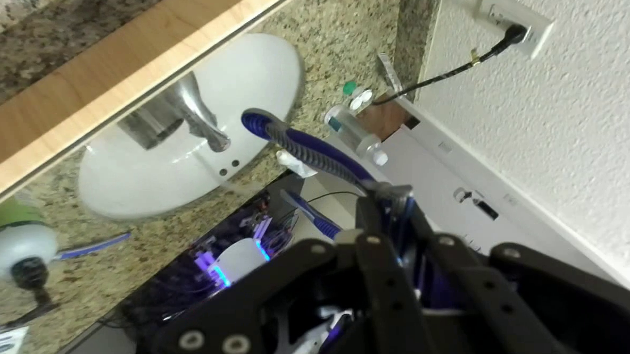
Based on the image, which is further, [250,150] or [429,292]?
[250,150]

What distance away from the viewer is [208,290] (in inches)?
44.59

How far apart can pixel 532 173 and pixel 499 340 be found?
0.89m

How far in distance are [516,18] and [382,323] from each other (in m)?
0.68

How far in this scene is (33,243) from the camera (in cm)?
39.0

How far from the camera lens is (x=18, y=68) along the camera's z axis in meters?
0.34

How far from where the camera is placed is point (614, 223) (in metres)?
0.78

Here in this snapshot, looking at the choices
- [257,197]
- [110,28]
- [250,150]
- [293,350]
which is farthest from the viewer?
[257,197]

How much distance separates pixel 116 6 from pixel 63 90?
0.307 ft

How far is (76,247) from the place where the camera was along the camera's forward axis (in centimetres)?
63.9

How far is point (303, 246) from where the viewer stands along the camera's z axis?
0.391ft

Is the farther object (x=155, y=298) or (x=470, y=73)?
(x=155, y=298)

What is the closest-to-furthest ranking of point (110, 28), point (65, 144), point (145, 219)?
point (65, 144) → point (110, 28) → point (145, 219)

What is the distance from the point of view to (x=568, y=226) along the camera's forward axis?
0.89 m

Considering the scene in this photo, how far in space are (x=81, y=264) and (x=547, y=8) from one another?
33.66 inches

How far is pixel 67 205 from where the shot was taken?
1.845 feet

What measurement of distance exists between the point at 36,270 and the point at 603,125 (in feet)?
2.69

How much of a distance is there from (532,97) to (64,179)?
77.2cm

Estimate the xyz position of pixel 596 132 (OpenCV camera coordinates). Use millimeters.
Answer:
(485, -77, 666)

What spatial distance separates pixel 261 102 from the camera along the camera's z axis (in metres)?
0.68

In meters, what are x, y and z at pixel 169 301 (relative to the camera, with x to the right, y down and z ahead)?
(-0.375, 0.320, 1.010)

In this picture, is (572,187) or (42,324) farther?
(572,187)

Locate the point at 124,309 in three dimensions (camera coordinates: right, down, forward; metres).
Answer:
(-0.428, 0.298, 0.883)
